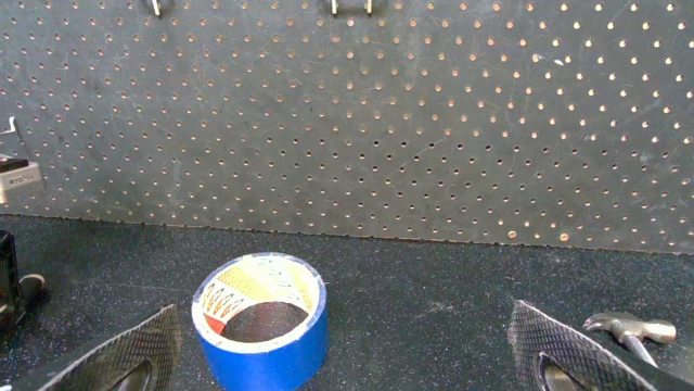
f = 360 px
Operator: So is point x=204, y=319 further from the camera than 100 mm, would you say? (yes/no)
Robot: Yes
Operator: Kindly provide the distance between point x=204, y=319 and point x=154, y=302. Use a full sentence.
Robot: Taking depth into account, point x=204, y=319 and point x=154, y=302 are 93 mm apart.
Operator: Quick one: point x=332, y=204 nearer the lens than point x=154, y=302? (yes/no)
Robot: No
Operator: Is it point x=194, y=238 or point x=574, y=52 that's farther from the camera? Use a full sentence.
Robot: Between point x=194, y=238 and point x=574, y=52, the object deeper in the scene is point x=194, y=238.
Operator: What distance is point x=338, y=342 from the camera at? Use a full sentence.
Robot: Point x=338, y=342 has a depth from the camera of 248 mm.
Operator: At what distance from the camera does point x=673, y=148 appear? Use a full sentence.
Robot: Point x=673, y=148 has a depth from the camera of 276 mm.
